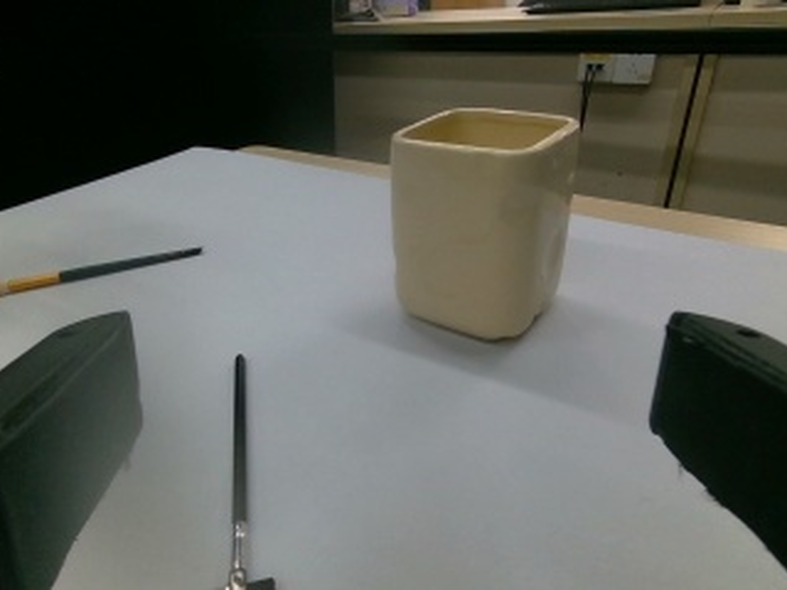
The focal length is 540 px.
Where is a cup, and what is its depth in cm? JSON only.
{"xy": [483, 161], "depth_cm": 24.5}
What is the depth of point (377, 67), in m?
1.675
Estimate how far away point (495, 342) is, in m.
0.298
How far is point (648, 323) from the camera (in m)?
0.302
